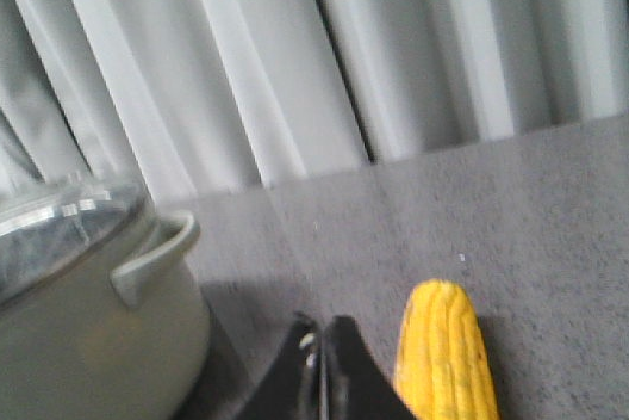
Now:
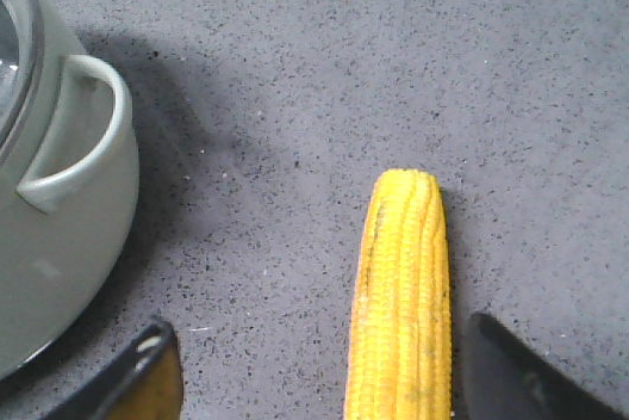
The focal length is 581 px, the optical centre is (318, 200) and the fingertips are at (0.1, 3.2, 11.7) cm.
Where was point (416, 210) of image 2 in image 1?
[441, 299]
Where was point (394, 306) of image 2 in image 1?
[425, 356]
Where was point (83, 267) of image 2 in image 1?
[154, 386]
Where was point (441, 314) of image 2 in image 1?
[477, 366]
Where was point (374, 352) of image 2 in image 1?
[410, 391]
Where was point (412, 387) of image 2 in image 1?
[448, 408]
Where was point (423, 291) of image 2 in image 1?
[454, 347]
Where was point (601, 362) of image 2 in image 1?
out of view
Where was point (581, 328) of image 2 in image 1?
out of view
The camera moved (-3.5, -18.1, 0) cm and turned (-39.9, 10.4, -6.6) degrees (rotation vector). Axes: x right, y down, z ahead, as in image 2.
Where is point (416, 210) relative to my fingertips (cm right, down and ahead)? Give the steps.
Same point in image 1: (441, 299)
Lens distortion: small
Corrected for the turn = (441, 299) rotated by (39.9, -10.4, 6.6) degrees = (351, -127)
Parallax in y = -127 - 210 = -337 px
Pixels from centre = -127 - 200 = -327 px
Depth = (focal length × move down - pixels from centre × move ahead) / parallax = (581 × (-18.1) - (-327) × 0) / (-337) = (-10516.1 - 0) / (-337) = -10516.1 / (-337) = 31.2 cm
Right of the camera = (x - centre x) × depth / focal length = (416 - 318) × 31.2 / 581 = 5.3 cm
Down from the camera = (y - centre y) × depth / focal length = (210 - 200) × 31.2 / 581 = 0.5 cm
From the fingertips = (right, down, depth) - fingertips = (5.3, 0.5, 31.2) - (0.1, 3.2, 11.7) = (5.2, -2.7, 19.5) cm
Would the fingertips close on that exact spot? no
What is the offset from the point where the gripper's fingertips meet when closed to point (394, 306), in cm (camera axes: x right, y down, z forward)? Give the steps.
Same point in image 1: (425, 356)
Lens distortion: small
Corrected for the turn = (425, 356) rotated by (39.9, -10.4, 6.6) degrees = (323, -63)
Parallax in y = -63 - 306 = -369 px
Pixels from centre = -63 - 200 = -263 px
Depth = (focal length × move down - pixels from centre × move ahead) / parallax = (581 × (-18.1) - (-263) × 0) / (-369) = (-10516.1 - 0) / (-369) = -10516.1 / (-369) = 28.5 cm
Right of the camera = (x - centre x) × depth / focal length = (394 - 318) × 28.5 / 581 = 3.7 cm
Down from the camera = (y - centre y) × depth / focal length = (306 - 200) × 28.5 / 581 = 5.2 cm
From the fingertips = (right, down, depth) - fingertips = (3.7, 5.2, 28.5) - (0.1, 3.2, 11.7) = (3.6, 2.0, 16.8) cm
Would the fingertips close on that exact spot? no
